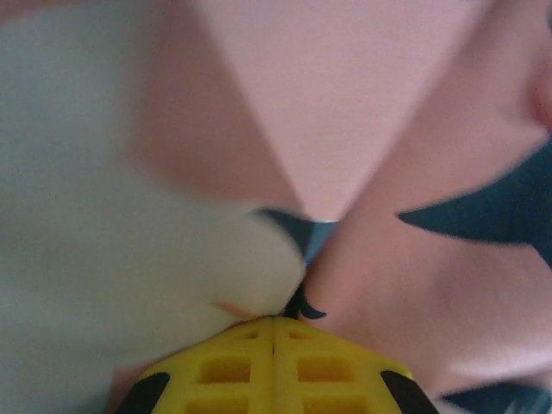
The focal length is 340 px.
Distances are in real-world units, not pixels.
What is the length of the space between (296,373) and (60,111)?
0.066m

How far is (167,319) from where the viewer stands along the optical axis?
7.6 centimetres

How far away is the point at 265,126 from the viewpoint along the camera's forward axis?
8.1 centimetres

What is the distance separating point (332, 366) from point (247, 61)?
6.9 cm

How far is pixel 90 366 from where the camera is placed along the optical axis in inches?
2.81

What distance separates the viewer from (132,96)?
0.068 metres

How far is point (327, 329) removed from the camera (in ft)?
0.298

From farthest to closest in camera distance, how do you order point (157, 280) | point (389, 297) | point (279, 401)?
1. point (389, 297)
2. point (157, 280)
3. point (279, 401)

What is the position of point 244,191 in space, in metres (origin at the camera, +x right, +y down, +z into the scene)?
(-0.006, -0.004, 0.080)

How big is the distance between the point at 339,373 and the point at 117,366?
0.158 feet

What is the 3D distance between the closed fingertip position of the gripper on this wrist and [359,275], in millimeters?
29

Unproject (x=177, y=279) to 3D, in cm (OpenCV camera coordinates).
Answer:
(-2.1, 1.6, 7.6)

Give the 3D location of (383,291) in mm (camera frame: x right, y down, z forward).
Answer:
(32, 24, 97)

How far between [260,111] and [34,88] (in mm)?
45

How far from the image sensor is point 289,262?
0.088 m

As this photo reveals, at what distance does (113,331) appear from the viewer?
7.2 cm

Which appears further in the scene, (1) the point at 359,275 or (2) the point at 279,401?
(1) the point at 359,275

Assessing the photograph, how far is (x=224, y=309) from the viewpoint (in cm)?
8.2

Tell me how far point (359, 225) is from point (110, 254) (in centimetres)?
6.3

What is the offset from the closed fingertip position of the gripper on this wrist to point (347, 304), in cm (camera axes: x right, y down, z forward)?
(2.0, -0.9, 0.0)

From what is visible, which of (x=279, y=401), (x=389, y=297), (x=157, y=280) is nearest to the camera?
(x=279, y=401)

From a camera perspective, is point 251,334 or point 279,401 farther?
point 251,334

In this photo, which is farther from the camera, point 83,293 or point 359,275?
point 359,275

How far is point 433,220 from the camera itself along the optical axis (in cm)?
10.2

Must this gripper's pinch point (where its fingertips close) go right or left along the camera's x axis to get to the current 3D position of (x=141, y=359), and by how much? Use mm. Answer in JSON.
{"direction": "left", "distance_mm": 30}
